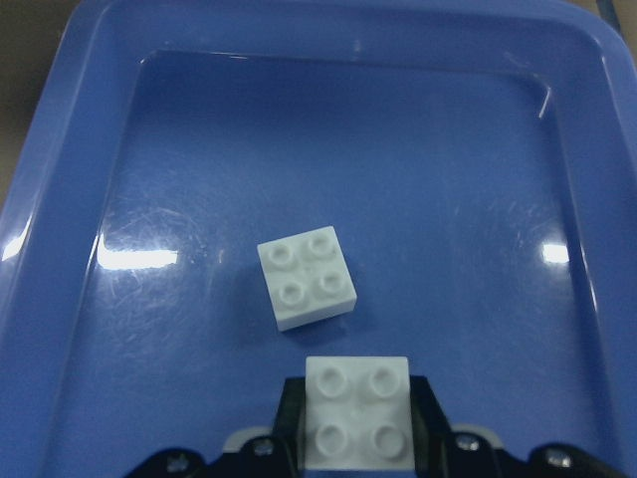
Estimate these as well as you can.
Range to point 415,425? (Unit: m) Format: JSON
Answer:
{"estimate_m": 0.135}
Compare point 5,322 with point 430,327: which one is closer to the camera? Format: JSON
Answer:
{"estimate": "point 5,322"}
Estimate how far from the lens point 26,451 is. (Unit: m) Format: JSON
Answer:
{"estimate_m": 0.163}
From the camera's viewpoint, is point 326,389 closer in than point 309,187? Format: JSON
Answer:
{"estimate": true}
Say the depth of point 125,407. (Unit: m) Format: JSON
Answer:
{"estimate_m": 0.175}
